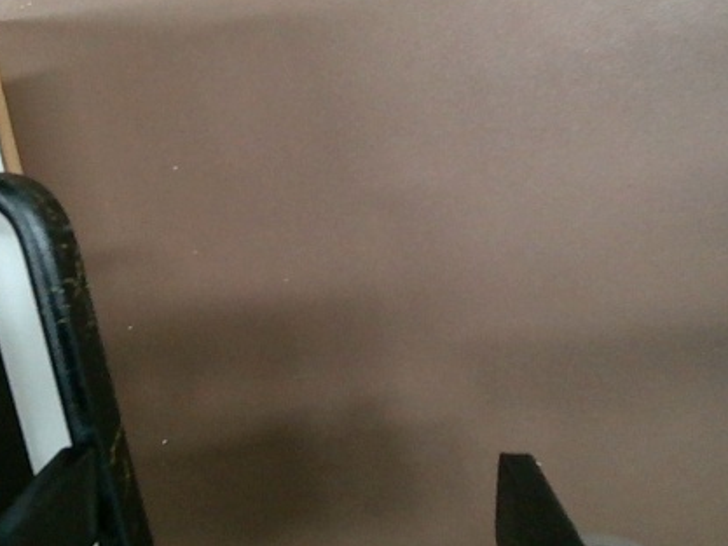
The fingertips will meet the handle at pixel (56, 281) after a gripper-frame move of 1.9 in left, 2.2 in up and 0.8 in back.
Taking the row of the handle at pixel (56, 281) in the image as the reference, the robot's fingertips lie below it.
